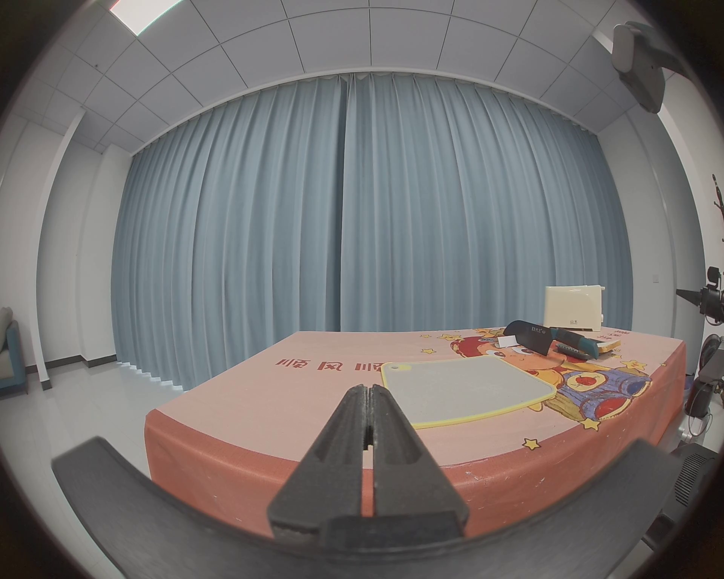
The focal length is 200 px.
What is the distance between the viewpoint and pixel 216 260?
1.228 meters

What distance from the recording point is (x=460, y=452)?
0.454 feet

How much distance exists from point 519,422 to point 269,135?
1992mm

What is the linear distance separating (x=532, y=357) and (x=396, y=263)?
3.010 ft

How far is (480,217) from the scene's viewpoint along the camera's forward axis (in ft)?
3.756

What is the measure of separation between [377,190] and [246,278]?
41.28 inches

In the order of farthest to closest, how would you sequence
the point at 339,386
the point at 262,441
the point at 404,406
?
the point at 339,386, the point at 404,406, the point at 262,441

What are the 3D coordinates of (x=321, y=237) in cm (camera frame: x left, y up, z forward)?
(25.0, 31.6, 117.1)

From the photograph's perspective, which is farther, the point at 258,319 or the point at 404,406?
the point at 258,319

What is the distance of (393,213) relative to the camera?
1.181 metres

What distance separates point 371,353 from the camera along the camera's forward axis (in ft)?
1.517

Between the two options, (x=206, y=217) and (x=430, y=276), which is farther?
(x=206, y=217)

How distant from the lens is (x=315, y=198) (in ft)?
3.880

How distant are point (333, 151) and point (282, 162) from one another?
37.7cm

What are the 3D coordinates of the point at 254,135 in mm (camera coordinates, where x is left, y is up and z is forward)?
(898, 1290, 1239)

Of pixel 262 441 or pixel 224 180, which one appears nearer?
pixel 262 441

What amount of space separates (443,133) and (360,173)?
740 millimetres

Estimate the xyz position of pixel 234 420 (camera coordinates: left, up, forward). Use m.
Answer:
(0.154, -0.159, 0.182)

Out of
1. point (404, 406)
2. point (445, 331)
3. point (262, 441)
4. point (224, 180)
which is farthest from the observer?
point (224, 180)

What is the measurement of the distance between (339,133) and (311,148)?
9.34 inches

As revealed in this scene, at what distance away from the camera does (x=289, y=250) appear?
1193mm

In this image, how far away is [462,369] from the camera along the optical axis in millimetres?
325

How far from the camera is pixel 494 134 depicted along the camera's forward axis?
1.126 meters
